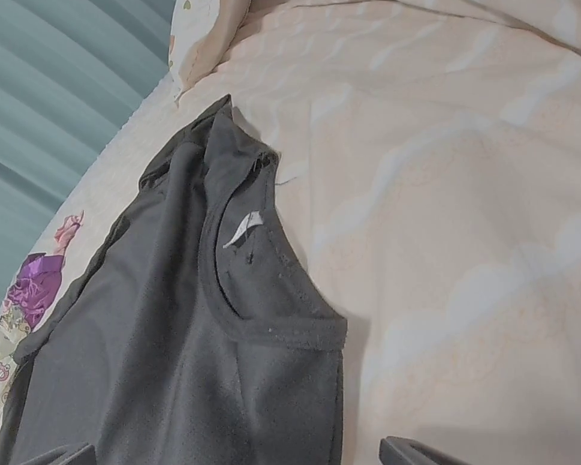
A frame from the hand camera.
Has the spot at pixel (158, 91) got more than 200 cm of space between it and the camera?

No.

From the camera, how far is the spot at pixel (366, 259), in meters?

0.147 m.

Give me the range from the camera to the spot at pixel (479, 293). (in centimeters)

10.9 cm.

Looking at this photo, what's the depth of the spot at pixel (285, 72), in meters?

0.354 m.

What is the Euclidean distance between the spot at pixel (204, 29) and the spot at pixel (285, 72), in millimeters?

321 mm.

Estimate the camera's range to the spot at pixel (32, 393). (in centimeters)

32.1 cm.

